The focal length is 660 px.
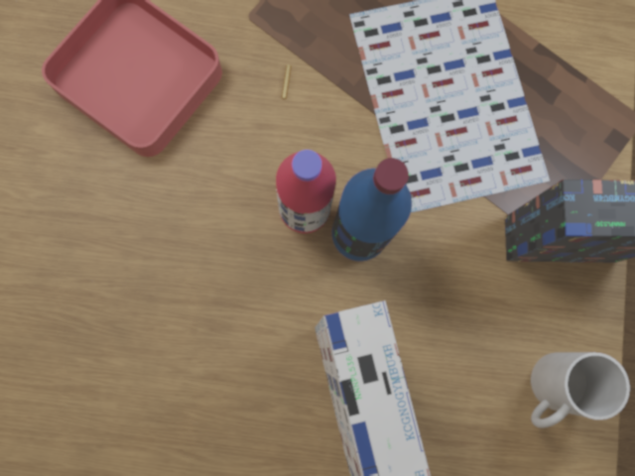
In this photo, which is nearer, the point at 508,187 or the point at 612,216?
the point at 612,216

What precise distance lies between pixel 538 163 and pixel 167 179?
1.664ft

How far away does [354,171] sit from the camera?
0.90m

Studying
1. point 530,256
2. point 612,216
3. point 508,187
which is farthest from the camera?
point 508,187

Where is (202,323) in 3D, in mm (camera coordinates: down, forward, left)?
(111, 856, 149)

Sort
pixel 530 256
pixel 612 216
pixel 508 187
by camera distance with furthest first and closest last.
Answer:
pixel 508 187 > pixel 530 256 > pixel 612 216

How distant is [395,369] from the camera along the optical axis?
1.860 ft

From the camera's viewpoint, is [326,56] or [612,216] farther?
[326,56]

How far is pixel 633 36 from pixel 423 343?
0.54m

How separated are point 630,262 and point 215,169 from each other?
46.74 inches

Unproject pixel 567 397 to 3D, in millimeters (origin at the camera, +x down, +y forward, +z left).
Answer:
(181, 747, -284)

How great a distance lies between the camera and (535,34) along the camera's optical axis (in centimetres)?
94.0

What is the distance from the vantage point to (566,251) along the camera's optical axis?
791mm

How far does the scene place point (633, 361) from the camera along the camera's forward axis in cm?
159.0

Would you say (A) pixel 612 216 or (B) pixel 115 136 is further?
(B) pixel 115 136

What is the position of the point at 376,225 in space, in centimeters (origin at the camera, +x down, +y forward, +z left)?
(-1.3, 67.5, -6.1)

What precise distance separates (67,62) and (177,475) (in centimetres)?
56.9

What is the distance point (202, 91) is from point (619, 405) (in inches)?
25.42

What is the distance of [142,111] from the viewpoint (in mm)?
899

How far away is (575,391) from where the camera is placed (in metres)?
0.85

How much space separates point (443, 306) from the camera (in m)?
0.87

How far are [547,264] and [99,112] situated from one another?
639 millimetres

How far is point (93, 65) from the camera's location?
908 millimetres
